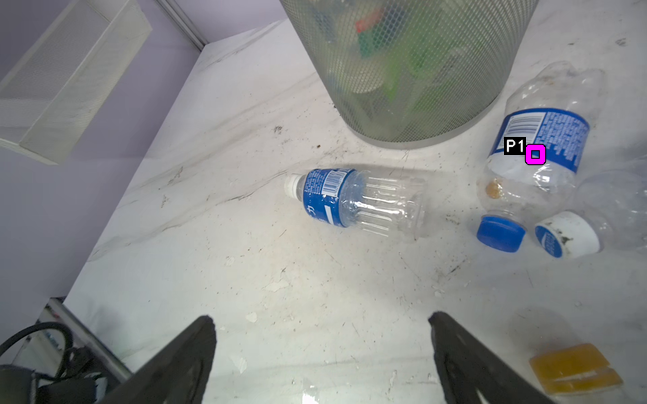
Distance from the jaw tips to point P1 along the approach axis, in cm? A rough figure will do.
11 cm.
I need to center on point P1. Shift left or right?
Right, no doubt.
